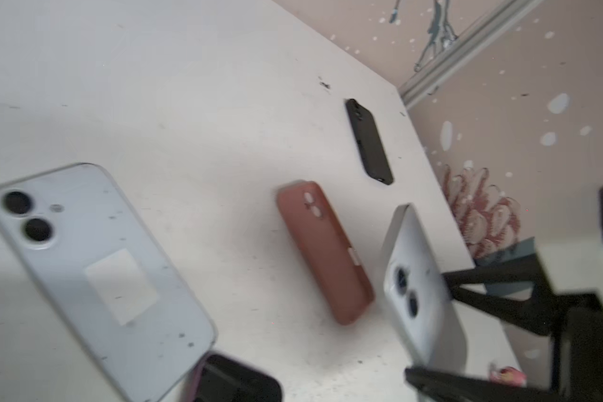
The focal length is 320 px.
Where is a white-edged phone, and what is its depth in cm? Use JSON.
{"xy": [67, 222], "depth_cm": 19.5}
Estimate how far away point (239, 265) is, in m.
0.275
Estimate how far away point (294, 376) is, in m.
0.266
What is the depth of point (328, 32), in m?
0.627
